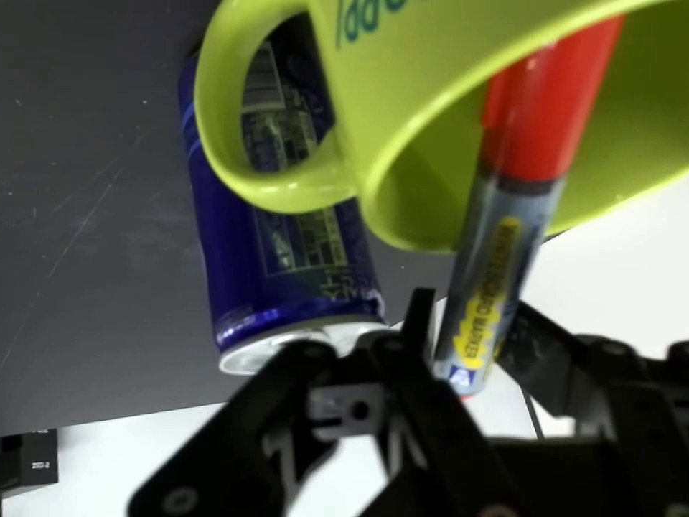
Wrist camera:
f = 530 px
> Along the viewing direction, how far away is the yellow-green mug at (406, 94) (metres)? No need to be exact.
I'd say 0.08 metres.
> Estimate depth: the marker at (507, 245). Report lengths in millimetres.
118 millimetres or so.
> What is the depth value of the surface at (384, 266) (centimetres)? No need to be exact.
Its depth is about 44 centimetres.
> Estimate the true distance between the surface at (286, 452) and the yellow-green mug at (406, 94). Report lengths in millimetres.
I get 63 millimetres.
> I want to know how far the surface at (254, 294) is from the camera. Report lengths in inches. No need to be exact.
It's 6 inches away.
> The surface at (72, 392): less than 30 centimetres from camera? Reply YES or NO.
NO
